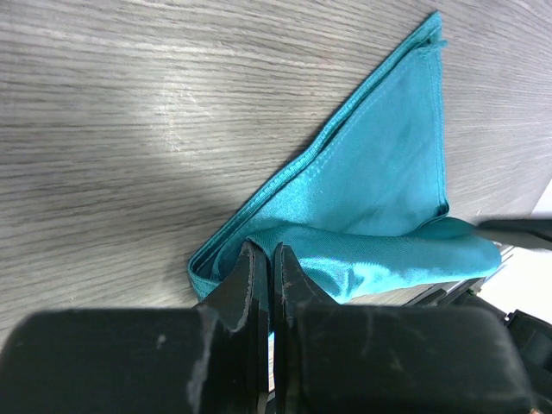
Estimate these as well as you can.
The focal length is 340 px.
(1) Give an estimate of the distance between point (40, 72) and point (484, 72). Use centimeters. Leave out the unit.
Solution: 26.3
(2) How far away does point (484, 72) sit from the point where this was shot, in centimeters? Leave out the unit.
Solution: 23.5
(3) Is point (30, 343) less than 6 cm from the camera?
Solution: Yes
